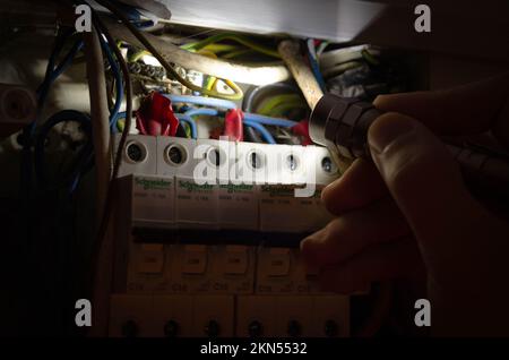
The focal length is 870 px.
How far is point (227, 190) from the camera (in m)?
0.410
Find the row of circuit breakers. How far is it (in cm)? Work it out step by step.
Pixel: (220, 241)
Endpoints: (118, 216), (346, 298)
Apparent size = √((346 − 118)² + (298 − 216)²) = 242 px
Physical size ≈ 11.3 cm
Distance from the camera = focal length × physical size ÷ apparent size = 870 × 11.3 ÷ 242 = 40.6 cm
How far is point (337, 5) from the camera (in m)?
0.434
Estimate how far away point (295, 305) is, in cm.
41.5
